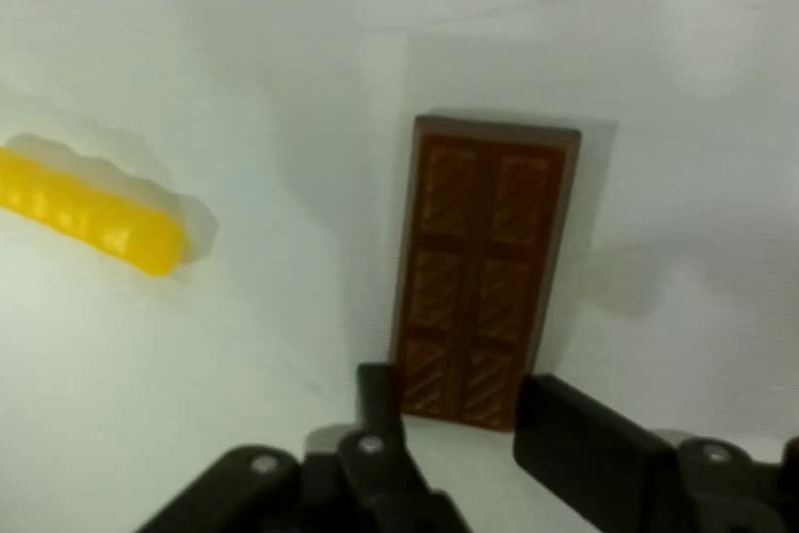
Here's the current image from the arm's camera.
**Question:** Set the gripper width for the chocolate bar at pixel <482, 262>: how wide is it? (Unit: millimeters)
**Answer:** about 30 mm

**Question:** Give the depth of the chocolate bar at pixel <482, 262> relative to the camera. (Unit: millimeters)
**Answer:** about 148 mm

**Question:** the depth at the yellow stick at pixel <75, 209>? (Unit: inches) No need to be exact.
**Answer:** about 7 in

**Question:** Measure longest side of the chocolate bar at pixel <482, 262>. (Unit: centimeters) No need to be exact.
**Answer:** about 6 cm

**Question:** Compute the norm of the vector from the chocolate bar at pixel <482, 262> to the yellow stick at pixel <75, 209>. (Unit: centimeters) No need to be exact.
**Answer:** about 9 cm

